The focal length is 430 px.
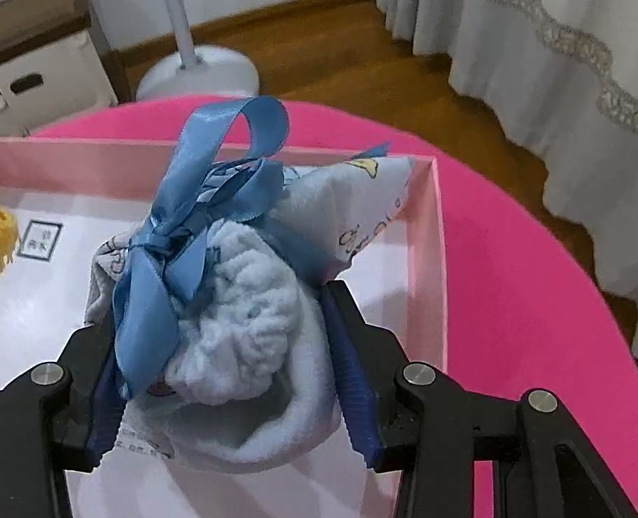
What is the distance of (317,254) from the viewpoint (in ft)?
0.36

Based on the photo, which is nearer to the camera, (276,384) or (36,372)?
(36,372)

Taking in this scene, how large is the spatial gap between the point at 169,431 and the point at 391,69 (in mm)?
1370

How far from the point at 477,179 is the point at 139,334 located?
0.22 meters

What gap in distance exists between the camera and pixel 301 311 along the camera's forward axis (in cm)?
10.1

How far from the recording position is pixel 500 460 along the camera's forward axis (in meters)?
0.08

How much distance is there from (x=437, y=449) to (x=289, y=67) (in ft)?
4.46

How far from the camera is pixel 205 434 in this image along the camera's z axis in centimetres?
9.4

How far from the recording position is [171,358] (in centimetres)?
8.8

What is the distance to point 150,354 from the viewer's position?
0.08m

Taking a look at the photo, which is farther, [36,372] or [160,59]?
[160,59]

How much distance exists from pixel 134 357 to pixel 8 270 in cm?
18.8

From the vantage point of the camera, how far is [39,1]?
0.82 meters

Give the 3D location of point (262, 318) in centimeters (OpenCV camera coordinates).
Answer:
(-1.2, 1.3, 9.1)

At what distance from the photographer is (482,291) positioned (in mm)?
213

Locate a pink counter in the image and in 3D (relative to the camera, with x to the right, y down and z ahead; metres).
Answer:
(530, 262), at (0.117, 0.006, 0.220)

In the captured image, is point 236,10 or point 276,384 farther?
point 236,10

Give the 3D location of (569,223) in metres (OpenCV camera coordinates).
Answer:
(0.678, -0.062, 1.028)
